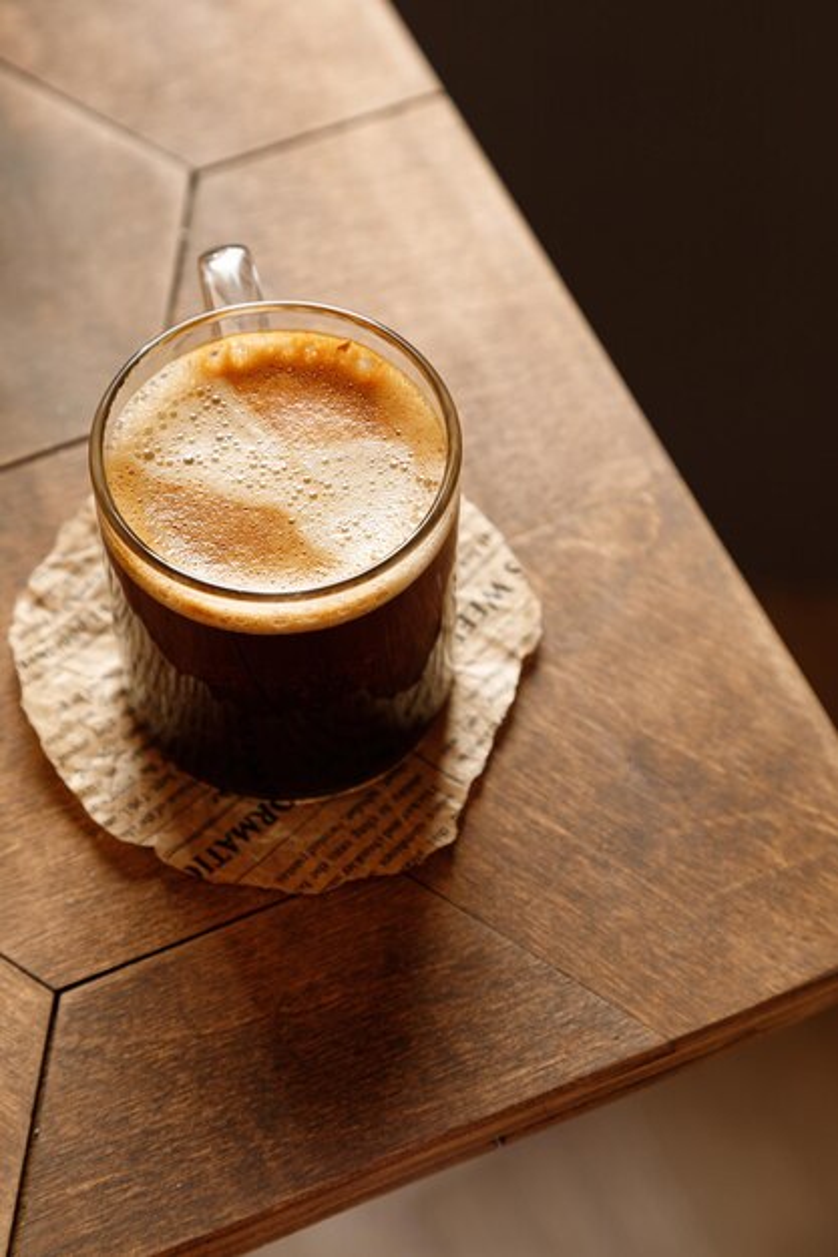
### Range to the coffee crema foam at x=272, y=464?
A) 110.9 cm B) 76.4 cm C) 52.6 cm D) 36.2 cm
C)

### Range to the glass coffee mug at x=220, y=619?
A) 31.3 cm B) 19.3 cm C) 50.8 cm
C)

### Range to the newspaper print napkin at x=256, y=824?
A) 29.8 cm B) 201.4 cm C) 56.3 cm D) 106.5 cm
C)

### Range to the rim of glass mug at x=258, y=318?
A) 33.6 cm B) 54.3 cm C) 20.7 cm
B)

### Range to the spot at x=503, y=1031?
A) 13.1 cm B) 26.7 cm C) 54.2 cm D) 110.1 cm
C)

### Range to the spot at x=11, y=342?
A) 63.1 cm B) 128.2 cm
A)

